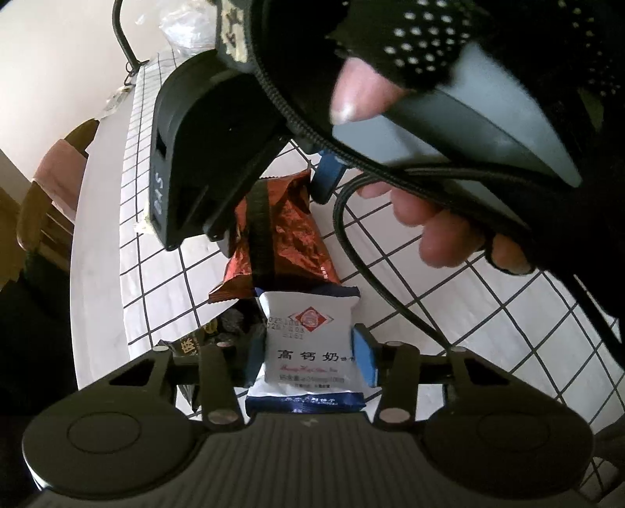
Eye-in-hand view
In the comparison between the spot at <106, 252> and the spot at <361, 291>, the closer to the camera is the spot at <361, 291>.
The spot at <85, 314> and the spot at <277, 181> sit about 242 millimetres from each other.
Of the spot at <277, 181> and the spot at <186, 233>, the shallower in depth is the spot at <186, 233>.
